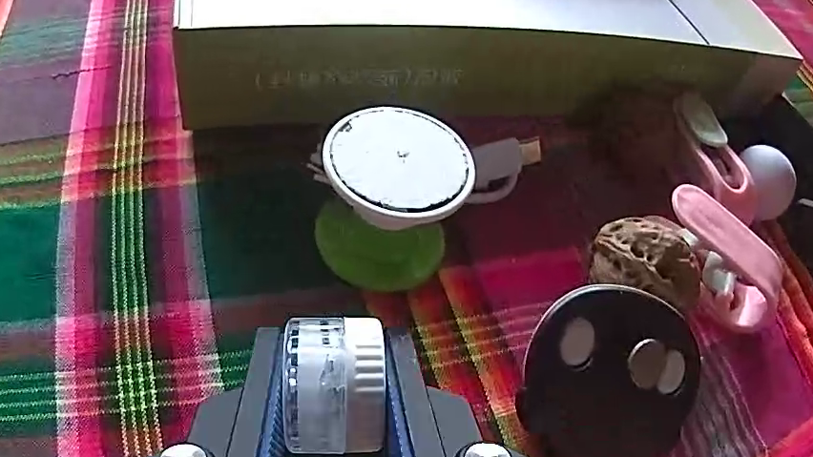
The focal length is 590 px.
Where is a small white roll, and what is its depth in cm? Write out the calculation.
Position in the image: (334, 395)
Edges: (282, 386), (386, 386)
Apparent size = 386 − 282 = 104 px
True size ≈ 1.9 cm
Depth = focal length × true size / apparent size = 590 × 1.9 / 104 = 10.8 cm
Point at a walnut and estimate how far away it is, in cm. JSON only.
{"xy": [644, 258], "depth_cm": 12.5}
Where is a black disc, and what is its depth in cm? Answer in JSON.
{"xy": [614, 377], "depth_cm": 11.4}
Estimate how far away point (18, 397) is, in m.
0.117
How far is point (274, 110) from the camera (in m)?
0.167
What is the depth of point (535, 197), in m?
0.168
